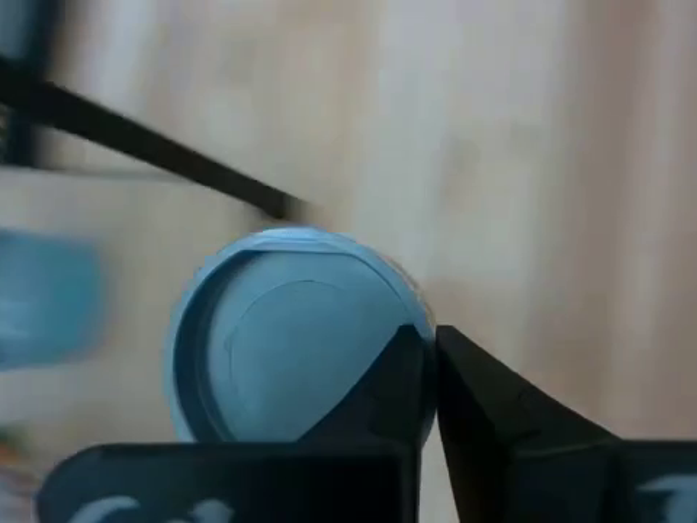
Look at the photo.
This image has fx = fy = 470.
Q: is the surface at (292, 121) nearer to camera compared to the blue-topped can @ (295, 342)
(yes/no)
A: no
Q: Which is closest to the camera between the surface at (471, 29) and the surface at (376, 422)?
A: the surface at (376, 422)
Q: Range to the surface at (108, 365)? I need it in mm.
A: about 209mm
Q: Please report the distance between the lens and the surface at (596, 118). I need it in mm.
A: about 188mm
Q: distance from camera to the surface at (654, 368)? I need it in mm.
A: about 172mm
